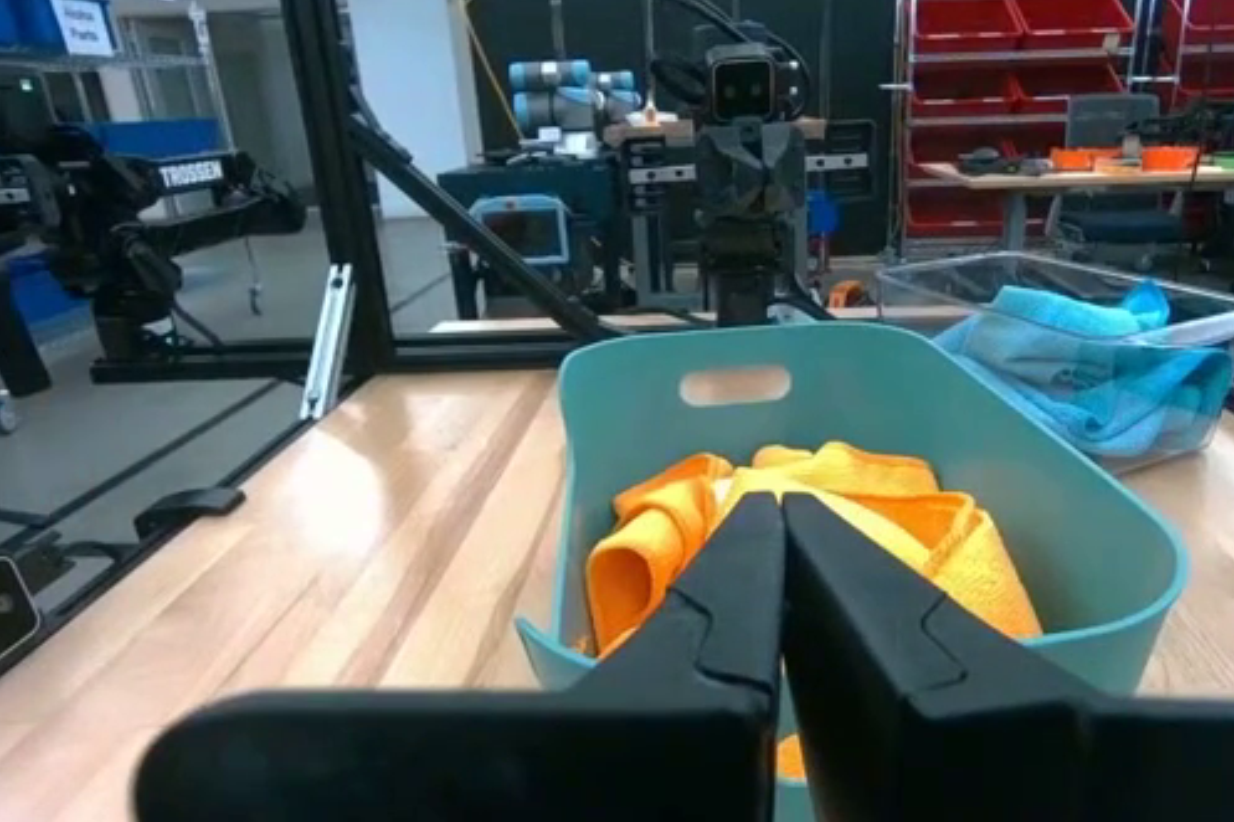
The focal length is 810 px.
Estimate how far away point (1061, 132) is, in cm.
366.2
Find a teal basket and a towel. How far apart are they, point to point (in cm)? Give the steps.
Teal basket: at (885, 396), depth ≈ 42.2 cm
Towel: at (1128, 393), depth ≈ 50.4 cm
Gap in the image plane ≈ 17.2 cm
Depth gap = 50.4 - 42.2 = 8.2 cm
Straight-line distance = sqrt(gap in the image plane^2 + depth gap^2) = sqrt(17.2^2 + 8.2^2) = 19.1 cm
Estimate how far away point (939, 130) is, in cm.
369.2
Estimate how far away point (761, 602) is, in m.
0.073
